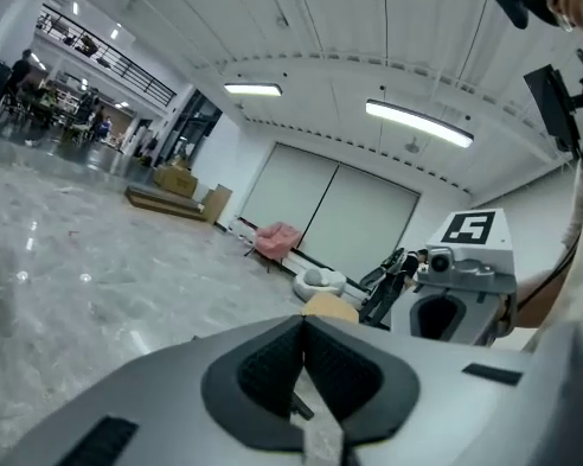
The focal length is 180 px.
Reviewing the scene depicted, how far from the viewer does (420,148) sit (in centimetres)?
225.5

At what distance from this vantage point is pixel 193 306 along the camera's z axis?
1407 mm

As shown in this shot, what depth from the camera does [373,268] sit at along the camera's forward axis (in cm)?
314.6

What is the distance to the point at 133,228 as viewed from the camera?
6.537 ft

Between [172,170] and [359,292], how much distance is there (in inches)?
204.96

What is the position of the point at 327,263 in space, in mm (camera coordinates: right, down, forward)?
(718, 617, 3489)

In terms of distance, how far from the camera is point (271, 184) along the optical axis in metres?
4.179

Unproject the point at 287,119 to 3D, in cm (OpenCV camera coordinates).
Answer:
(-10.6, -248.6, 350.9)

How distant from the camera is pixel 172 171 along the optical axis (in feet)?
13.199

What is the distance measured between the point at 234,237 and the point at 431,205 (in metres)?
4.101

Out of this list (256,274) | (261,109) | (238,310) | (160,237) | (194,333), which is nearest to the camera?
(194,333)

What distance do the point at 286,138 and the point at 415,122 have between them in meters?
3.162

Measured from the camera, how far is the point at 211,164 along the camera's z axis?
487.2 centimetres

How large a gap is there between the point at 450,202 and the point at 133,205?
19.048 feet

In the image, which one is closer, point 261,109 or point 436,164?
point 436,164

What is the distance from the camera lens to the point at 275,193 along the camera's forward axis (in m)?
4.111

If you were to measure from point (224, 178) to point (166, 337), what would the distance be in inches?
170.75

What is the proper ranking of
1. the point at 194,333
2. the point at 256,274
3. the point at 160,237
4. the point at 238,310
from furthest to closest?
1. the point at 256,274
2. the point at 160,237
3. the point at 238,310
4. the point at 194,333

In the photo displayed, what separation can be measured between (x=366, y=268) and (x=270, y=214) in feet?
7.794

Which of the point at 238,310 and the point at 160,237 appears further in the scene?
the point at 160,237

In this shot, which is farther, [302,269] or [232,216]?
[232,216]

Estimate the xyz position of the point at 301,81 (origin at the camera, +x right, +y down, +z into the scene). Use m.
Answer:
(0.127, -2.174, 2.093)

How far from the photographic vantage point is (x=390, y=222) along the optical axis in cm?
313.4
